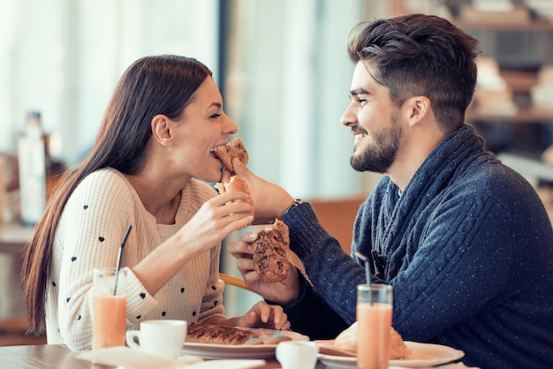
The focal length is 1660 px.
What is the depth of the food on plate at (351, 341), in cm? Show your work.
Edge pixels: (335, 339), (410, 351)
Actual size ≈ 13.8 cm
Apparent size = √((410 - 335)² + (351 - 339)²) = 76 px
Depth = focal length · actual size / apparent size = 1660 · 13.8 / 76 = 301.4 cm
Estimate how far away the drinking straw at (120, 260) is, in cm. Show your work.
Edge pixels: (129, 225), (113, 294)
Actual size ≈ 12.6 cm
Apparent size = √((129 - 113)² + (294 - 225)²) = 71 px
Depth = focal length · actual size / apparent size = 1660 · 12.6 / 71 = 294.6 cm
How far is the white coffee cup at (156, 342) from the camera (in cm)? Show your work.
Edge pixels: (126, 339), (185, 339)
Actual size ≈ 10.2 cm
Apparent size = 185 - 126 = 59 px
Depth = focal length · actual size / apparent size = 1660 · 10.2 / 59 = 287.0 cm
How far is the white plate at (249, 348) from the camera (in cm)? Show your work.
Edge pixels: (182, 351), (307, 338)
Actual size ≈ 23.2 cm
Apparent size = √((307 - 182)² + (351 - 338)²) = 126 px
Depth = focal length · actual size / apparent size = 1660 · 23.2 / 126 = 305.7 cm
